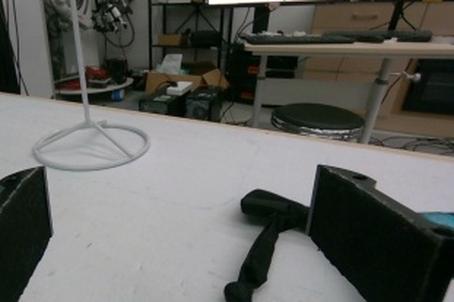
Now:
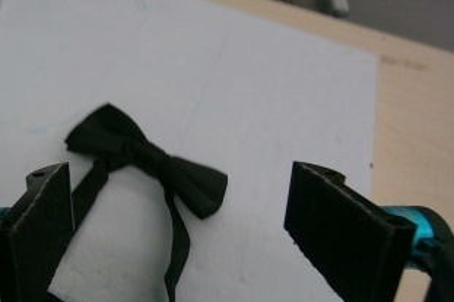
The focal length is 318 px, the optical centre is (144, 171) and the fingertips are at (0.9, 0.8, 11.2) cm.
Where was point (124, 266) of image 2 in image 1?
[322, 296]
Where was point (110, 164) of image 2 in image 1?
[278, 223]
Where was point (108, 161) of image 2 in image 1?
[278, 220]
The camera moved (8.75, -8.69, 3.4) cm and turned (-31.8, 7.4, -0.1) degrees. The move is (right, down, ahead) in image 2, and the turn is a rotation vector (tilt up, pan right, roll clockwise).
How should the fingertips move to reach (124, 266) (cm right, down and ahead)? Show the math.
Same point in image 1: (322, 296)
Lens distortion: small
With the camera's turn undone = (322, 296) rotated by (31.8, -7.4, 0.1) degrees = (263, 111)
Disparity in y = 111 - 266 = -155 px
Pixels from centre = 111 - 171 = -60 px
Depth = (focal length * move down - pixels from centre * move ahead) / disparity = (318 * (-8.69) - (-60) * 3.4) / (-155) = (-2763.42 - (-204)) / (-155) = -2559.42 / (-155) = 16.5 cm
Right of the camera = (x - centre x) * depth / focal length = (124 - 144) * 16.5 / 318 = -1.0 cm
Down from the camera = (y - centre y) * depth / focal length = (266 - 171) * 16.5 / 318 = 4.9 cm
Offset = (right, down, depth) - fingertips = (-1.0, 4.9, 16.5) - (0.9, 0.8, 11.2) = (-1.9, 4.1, 5.3) cm
Between the fingers? no
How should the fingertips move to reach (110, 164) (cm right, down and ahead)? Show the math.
Same point in image 1: (278, 223)
Lens distortion: small
With the camera's turn undone = (278, 223) rotated by (31.8, -7.4, 0.1) degrees = (238, 41)
Disparity in x = 238 - 110 = 128 px
Pixels from centre = 238 - 144 = 94 px
Depth = (focal length * move right - pixels from centre * move ahead) / disparity = (318 * 8.75 - 94 * 3.4) / 128 = (2782.5 - 319.6) / 128 = 2462.9 / 128 = 19.2 cm
Right of the camera = (x - centre x) * depth / focal length = (110 - 144) * 19.2 / 318 = -2.1 cm
Down from the camera = (y - centre y) * depth / focal length = (164 - 171) * 19.2 / 318 = -0.4 cm
Offset = (right, down, depth) - fingertips = (-2.1, -0.4, 19.2) - (0.9, 0.8, 11.2) = (-3.0, -1.2, 8.0) cm
Between the fingers? no
